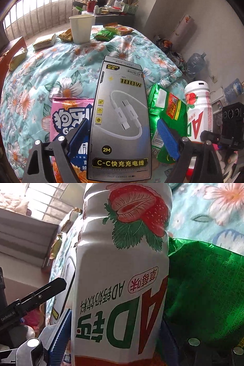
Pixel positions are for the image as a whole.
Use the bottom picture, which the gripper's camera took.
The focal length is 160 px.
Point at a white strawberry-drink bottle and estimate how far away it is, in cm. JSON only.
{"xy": [123, 283], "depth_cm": 8.3}
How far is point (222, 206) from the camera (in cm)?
13.4
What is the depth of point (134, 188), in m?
0.089
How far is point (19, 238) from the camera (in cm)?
132.2
